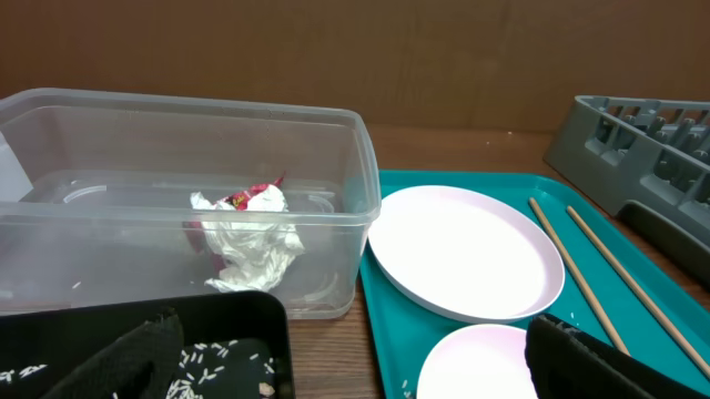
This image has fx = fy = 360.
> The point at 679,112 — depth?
0.564 meters
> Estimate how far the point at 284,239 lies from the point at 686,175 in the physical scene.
0.433 meters
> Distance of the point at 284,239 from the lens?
0.234 meters
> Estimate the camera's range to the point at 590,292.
0.330 meters
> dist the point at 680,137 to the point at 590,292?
0.415 meters
